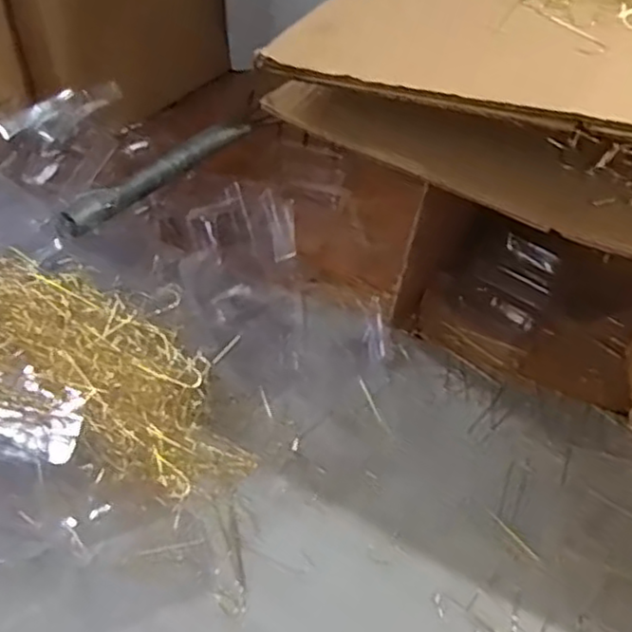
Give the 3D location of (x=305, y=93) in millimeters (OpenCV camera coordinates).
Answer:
(-6, -129, 393)

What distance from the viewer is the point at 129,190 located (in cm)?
56.6

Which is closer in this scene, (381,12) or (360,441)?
(381,12)

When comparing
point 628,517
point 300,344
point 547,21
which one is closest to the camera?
point 547,21

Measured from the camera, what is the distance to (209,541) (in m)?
0.418

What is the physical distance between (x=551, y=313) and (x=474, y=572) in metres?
0.232

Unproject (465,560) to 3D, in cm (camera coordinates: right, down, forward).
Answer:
(8.7, 14.2, 41.9)

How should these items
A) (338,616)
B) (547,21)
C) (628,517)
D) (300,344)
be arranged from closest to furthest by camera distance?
1. (547,21)
2. (338,616)
3. (628,517)
4. (300,344)

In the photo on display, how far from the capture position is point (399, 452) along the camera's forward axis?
468 mm

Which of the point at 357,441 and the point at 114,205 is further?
the point at 114,205

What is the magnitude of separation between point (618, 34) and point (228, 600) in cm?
36.5

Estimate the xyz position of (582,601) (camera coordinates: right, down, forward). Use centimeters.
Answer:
(14.9, 15.9, 40.5)

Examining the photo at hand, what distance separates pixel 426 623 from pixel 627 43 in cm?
32.1

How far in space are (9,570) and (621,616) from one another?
0.345 m

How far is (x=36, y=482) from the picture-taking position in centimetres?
42.8

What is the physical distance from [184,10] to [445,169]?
0.513m

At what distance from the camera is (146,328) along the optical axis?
0.440 m

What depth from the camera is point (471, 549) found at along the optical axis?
0.423 m

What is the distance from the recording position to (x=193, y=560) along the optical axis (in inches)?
16.18

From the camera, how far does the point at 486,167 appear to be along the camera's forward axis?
1.195 ft

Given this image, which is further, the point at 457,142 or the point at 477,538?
the point at 477,538

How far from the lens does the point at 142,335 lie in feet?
1.421

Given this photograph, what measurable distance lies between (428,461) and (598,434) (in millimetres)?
120
